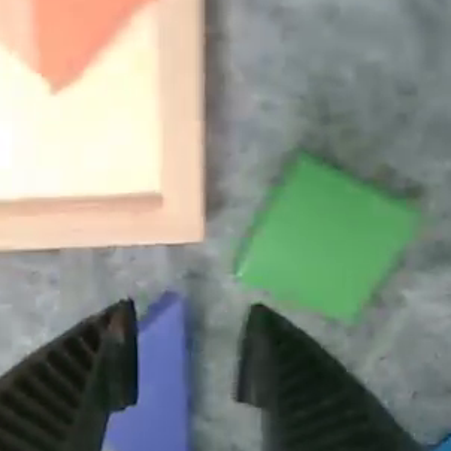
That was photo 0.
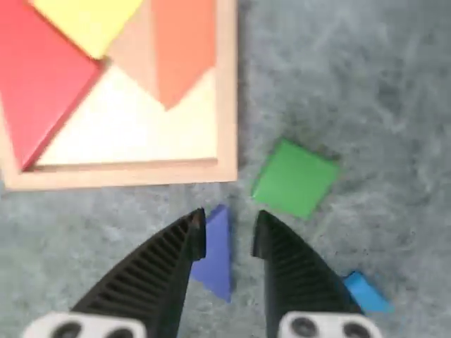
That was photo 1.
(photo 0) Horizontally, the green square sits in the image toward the right.
